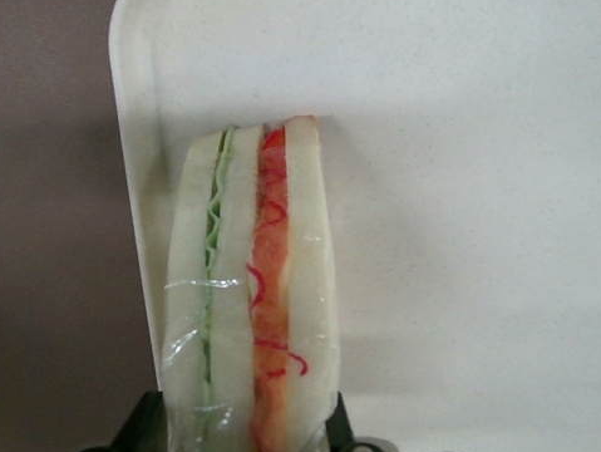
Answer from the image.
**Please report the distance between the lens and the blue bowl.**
not in the image

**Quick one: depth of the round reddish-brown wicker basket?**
not in this picture

**Do you see a sandwich anywhere? Answer yes or no.**
yes

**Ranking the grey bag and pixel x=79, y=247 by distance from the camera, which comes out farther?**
can't see any grey bag

